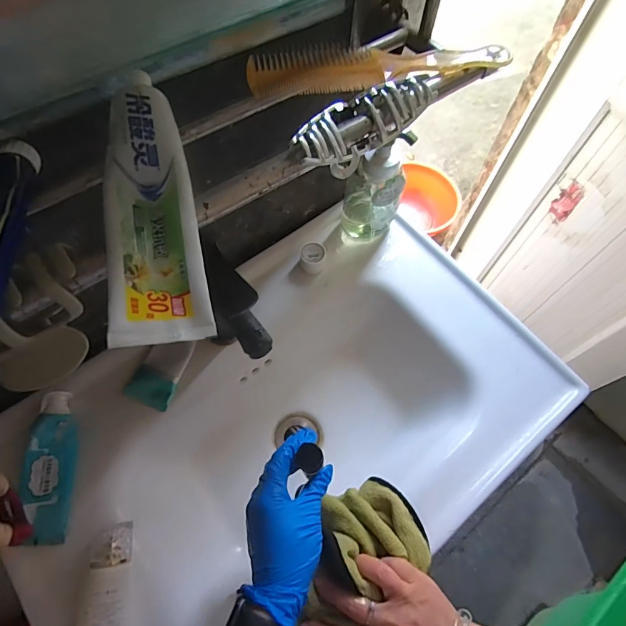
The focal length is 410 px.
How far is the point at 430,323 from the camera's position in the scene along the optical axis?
518mm

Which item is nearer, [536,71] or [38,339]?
[38,339]

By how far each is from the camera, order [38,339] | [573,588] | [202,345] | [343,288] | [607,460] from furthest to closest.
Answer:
1. [607,460]
2. [573,588]
3. [343,288]
4. [202,345]
5. [38,339]

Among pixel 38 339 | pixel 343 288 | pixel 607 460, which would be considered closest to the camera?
pixel 38 339

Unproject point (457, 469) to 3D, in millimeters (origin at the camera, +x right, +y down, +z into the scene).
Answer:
(165, 178, 466)

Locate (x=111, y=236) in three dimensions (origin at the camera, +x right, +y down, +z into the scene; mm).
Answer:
(-112, -43, 226)

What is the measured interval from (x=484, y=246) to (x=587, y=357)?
40.4 cm

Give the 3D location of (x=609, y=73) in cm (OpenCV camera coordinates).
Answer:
(54.0, -43.5, 74.3)

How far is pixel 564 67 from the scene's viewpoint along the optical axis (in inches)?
32.97

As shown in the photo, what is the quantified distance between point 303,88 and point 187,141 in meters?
0.093

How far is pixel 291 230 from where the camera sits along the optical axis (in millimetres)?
564

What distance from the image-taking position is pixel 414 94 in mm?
295

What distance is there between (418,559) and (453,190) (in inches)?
57.26

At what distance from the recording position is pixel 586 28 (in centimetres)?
77.4

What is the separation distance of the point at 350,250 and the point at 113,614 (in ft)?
1.523

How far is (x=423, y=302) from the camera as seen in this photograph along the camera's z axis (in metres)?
0.523

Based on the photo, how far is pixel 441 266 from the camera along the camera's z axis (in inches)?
21.57

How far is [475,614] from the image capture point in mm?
1077

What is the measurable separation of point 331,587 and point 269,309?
308 millimetres

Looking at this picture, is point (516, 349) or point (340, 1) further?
point (516, 349)

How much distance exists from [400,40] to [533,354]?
1.244 ft

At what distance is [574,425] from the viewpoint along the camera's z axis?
1.306 meters

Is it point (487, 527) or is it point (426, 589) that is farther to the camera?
point (487, 527)
